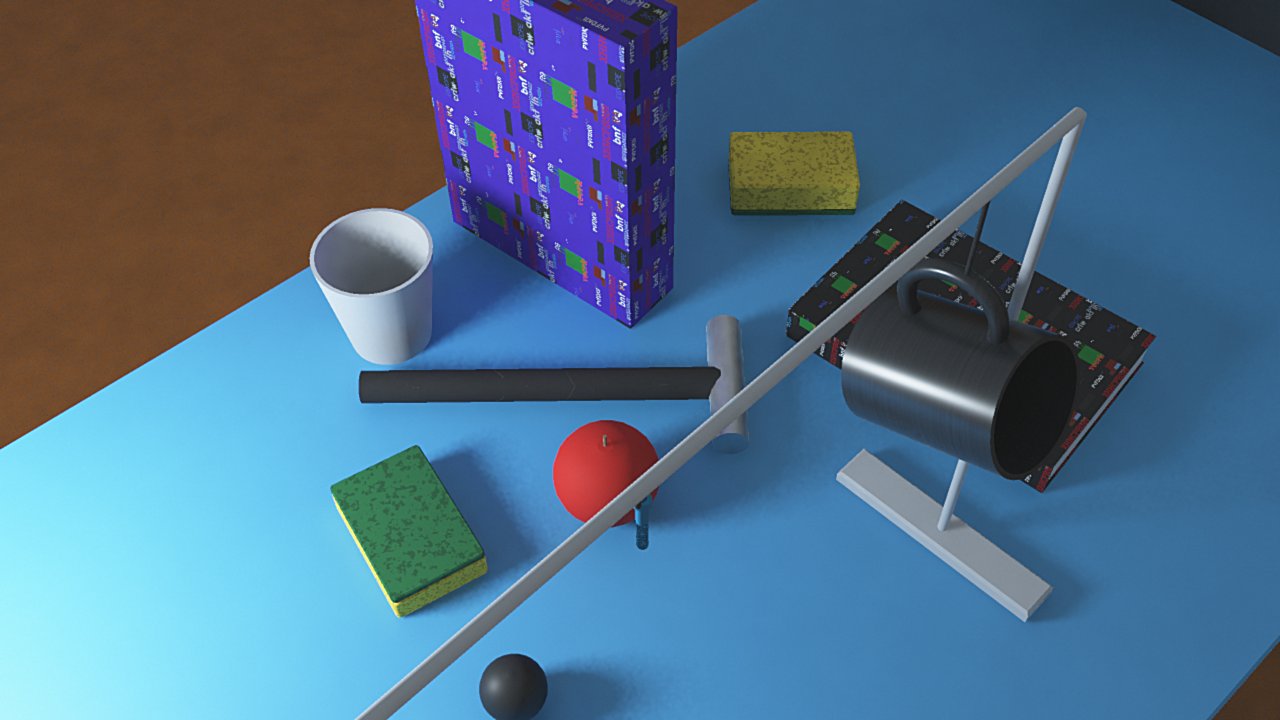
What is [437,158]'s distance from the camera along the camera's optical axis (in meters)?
2.047

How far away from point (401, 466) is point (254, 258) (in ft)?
3.646

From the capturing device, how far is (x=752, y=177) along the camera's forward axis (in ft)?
3.516

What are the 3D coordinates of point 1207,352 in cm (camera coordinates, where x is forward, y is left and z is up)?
(99.7, -43.6, 0.6)

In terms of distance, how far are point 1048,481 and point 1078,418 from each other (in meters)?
0.049

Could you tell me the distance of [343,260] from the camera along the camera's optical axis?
982 millimetres

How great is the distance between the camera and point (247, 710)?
823mm

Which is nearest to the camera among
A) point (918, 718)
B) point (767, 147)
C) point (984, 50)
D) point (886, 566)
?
point (918, 718)

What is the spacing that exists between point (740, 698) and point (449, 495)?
0.239 meters

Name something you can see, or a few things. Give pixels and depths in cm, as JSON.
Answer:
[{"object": "cup", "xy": [373, 267], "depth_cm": 100.3}, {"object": "bolt", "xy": [643, 523], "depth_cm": 49.4}]

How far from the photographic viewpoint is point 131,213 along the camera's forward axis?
1.978 metres

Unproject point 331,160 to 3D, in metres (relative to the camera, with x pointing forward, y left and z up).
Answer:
(2.047, 0.486, 0.315)

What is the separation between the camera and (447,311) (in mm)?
1030

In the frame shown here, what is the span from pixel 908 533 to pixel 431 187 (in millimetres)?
1281

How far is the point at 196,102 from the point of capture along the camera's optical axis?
213.7 cm

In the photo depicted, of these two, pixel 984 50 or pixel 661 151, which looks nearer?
pixel 661 151

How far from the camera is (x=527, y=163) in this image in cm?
95.9

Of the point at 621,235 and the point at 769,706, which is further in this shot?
the point at 621,235
